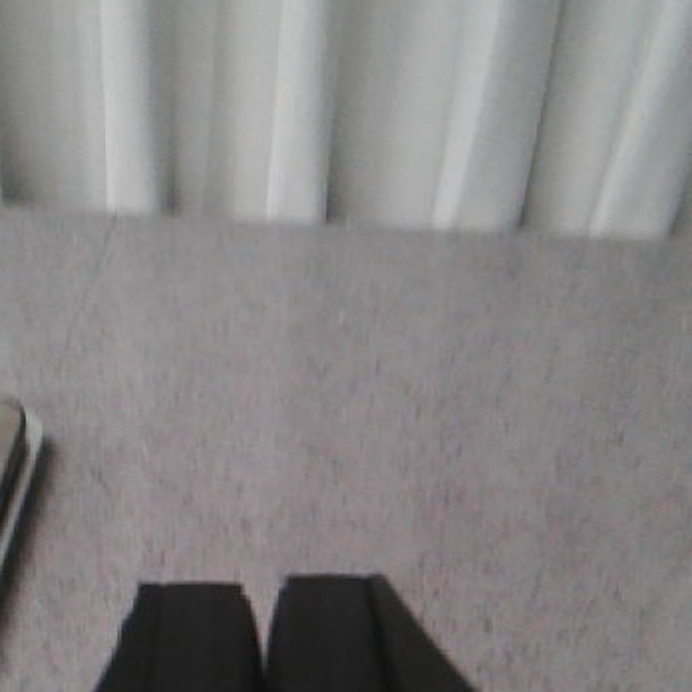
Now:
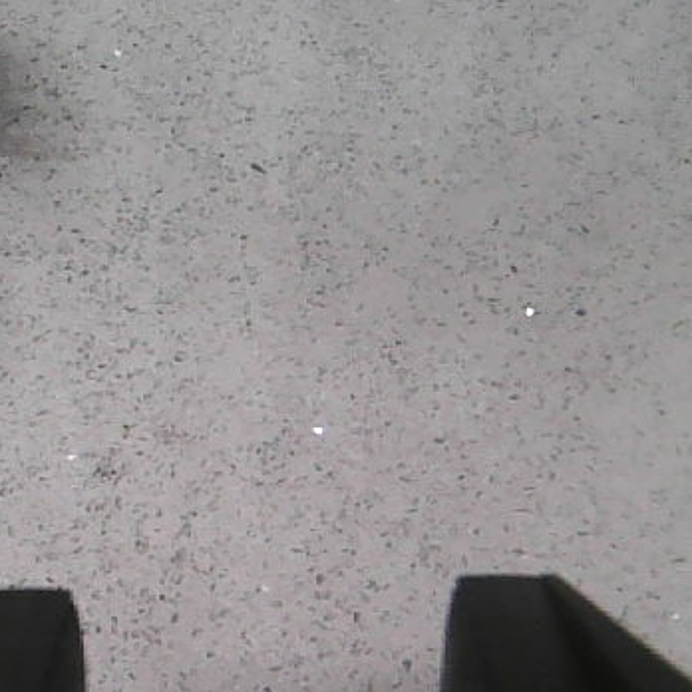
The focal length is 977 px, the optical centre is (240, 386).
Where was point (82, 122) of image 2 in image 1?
[118, 493]
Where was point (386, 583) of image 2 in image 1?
out of view
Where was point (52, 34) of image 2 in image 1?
[98, 437]
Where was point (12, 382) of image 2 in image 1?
[62, 676]
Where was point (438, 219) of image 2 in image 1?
[379, 561]
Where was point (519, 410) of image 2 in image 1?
out of view
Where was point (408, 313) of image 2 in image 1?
hidden
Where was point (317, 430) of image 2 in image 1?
out of view
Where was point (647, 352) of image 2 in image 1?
[538, 656]
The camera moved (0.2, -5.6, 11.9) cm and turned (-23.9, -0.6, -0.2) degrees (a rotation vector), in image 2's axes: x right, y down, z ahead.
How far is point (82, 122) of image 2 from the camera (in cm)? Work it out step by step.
Same point in image 1: (118, 493)
Lens distortion: small
Without the rotation = (118, 493) rotated by (23.9, 0.6, 0.2) degrees = (124, 75)
Disparity in y = 75 − 122 = -47 px
Pixels from centre = 75 − 386 = -311 px
Depth = (focal length × move down − pixels from centre × move ahead) / disparity = (977 × (-5.6) − (-311) × 11.9) / (-47) = (-5471.2 − (-3700.9)) / (-47) = -1770.3 / (-47) = 37.7 cm
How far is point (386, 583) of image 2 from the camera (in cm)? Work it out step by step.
Same point in image 1: out of view, so can't triangulate
Depth ≈ 28.4 cm
